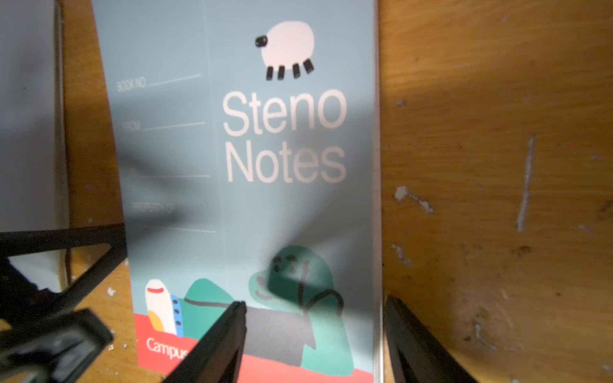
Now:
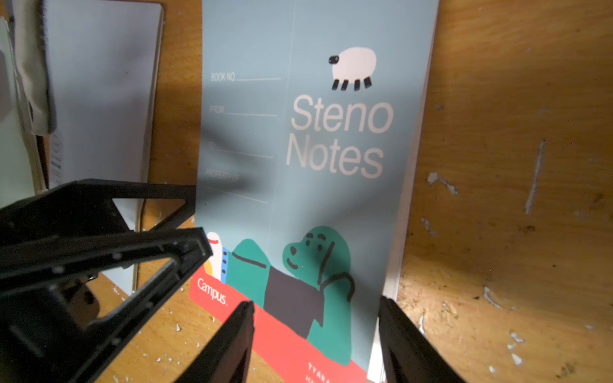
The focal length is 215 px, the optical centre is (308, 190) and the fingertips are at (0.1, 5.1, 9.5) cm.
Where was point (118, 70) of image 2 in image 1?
[16, 85]
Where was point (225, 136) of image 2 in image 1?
[147, 158]
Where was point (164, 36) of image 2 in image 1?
[65, 38]
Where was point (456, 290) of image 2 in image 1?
[442, 330]
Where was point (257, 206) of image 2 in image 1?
[203, 238]
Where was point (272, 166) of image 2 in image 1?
[211, 186]
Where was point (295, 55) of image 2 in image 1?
[213, 44]
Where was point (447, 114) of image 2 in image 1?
[411, 110]
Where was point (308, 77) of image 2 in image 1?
[234, 68]
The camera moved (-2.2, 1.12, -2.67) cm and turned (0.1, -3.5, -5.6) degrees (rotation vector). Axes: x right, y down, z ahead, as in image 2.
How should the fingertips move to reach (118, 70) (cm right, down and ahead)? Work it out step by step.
Match in image 1: (16, 85)
Lens distortion: small
Without the rotation = (16, 85) rotated by (-0.1, 3.5, 5.6) degrees = (61, 68)
Shift in x = 61 - 118 = -57 px
Pixels from centre = 61 - 308 = -247 px
Depth = (focal length * move right - pixels from centre * move ahead) / shift = (215 * (-2.2) - (-247) * (-2.67)) / (-57) = (-473 - 659.49) / (-57) = -1132.49 / (-57) = 19.9 cm
Right of the camera: about -17.7 cm
Down from the camera: about -10.4 cm
Offset = (right, down, depth) - fingertips = (-17.7, -10.4, 19.9) - (0.1, 5.1, 9.5) = (-17.8, -15.5, 10.4) cm
Between the fingers? no
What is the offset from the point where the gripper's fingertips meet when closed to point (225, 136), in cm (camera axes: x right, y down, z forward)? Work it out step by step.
Match in image 1: (147, 158)
Lens distortion: small
Without the rotation = (147, 158) rotated by (-0.1, 3.5, 5.6) degrees = (170, 145)
Shift in x = 170 - 225 = -55 px
Pixels from centre = 170 - 308 = -138 px
Depth = (focal length * move right - pixels from centre * move ahead) / shift = (215 * (-2.2) - (-138) * (-2.67)) / (-55) = (-473 - 368.46) / (-55) = -841.46 / (-55) = 15.3 cm
Right of the camera: about -5.9 cm
Down from the camera: about -3.6 cm
Offset = (right, down, depth) - fingertips = (-5.9, -3.6, 15.3) - (0.1, 5.1, 9.5) = (-6.0, -8.7, 5.8) cm
Between the fingers? no
